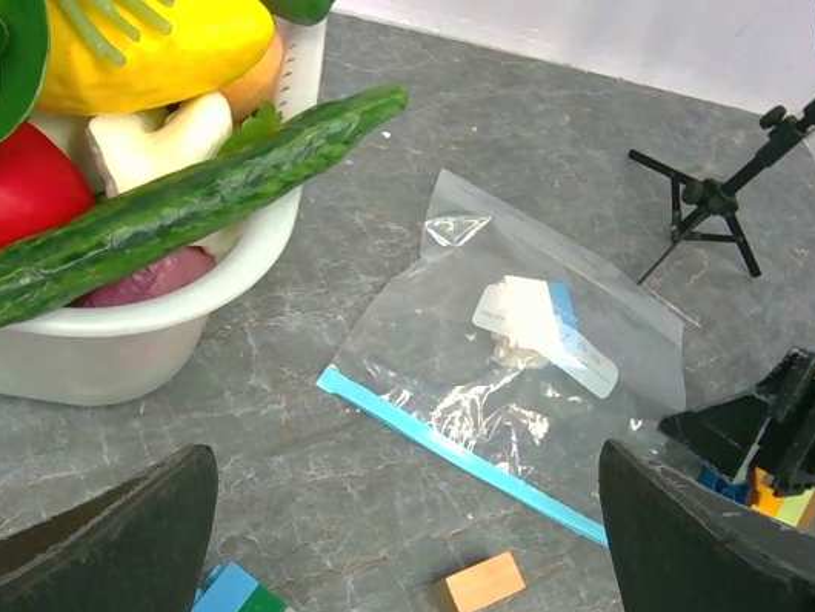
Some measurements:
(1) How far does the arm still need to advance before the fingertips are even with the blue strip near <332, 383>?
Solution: around 20.1 cm
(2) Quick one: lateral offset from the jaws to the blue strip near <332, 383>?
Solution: left: 5.1 cm
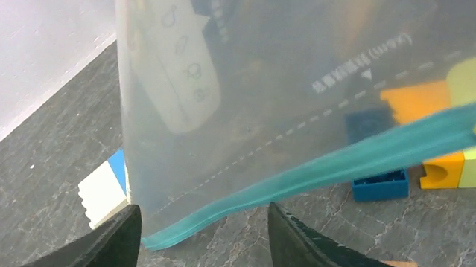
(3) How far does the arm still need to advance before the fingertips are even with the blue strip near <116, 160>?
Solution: around 13.0 cm
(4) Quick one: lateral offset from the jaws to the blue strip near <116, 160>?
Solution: left: 8.7 cm
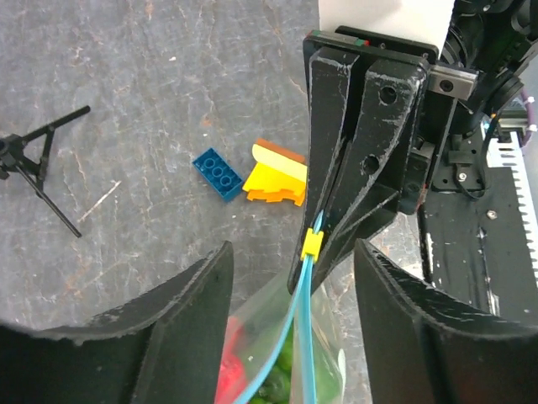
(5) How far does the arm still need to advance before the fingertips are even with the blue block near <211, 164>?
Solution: around 24.1 cm
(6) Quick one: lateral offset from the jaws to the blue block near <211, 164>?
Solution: left: 10.2 cm
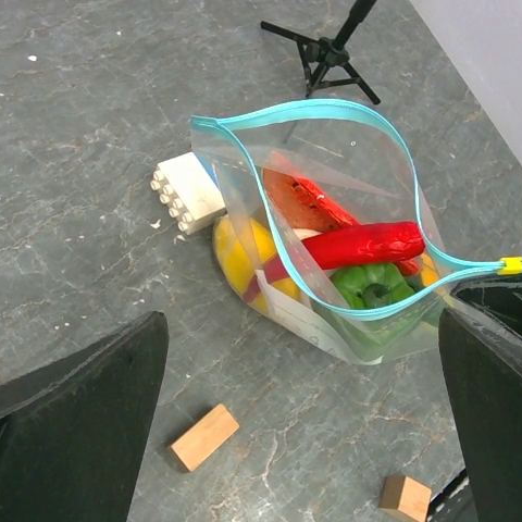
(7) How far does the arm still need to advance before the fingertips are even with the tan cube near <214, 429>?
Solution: around 5.1 cm
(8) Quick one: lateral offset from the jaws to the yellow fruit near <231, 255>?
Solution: left: 6.3 cm
